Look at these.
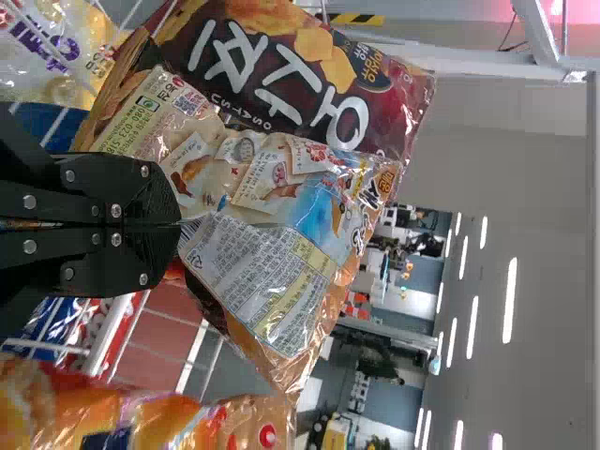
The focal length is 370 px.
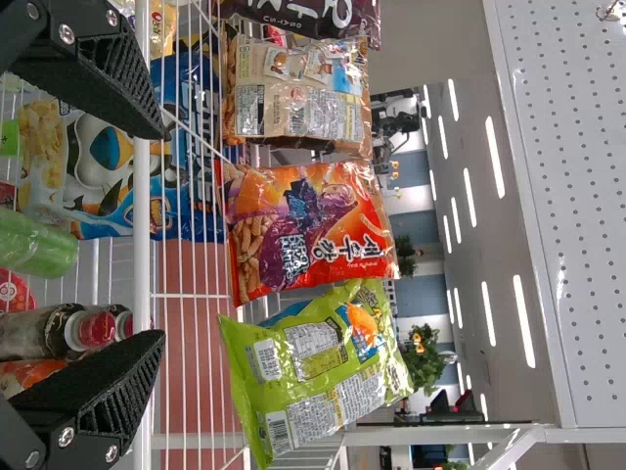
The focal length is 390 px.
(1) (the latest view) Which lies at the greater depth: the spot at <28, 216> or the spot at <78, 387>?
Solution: the spot at <28, 216>
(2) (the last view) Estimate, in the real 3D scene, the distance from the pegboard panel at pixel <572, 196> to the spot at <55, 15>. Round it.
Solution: about 50 centimetres
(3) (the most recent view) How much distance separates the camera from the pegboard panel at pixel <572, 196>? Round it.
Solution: about 44 centimetres
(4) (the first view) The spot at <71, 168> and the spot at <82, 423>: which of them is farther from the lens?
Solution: the spot at <82, 423>
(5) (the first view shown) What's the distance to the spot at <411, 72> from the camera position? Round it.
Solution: about 35 centimetres
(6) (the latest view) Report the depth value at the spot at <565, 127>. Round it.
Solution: about 45 centimetres
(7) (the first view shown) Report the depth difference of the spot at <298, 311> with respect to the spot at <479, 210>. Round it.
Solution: about -182 centimetres
